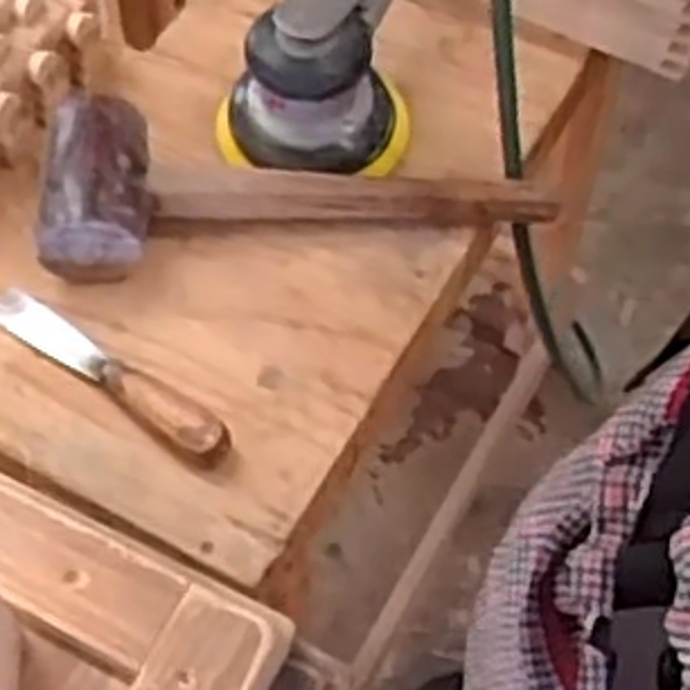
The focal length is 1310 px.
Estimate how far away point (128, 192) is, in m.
0.732
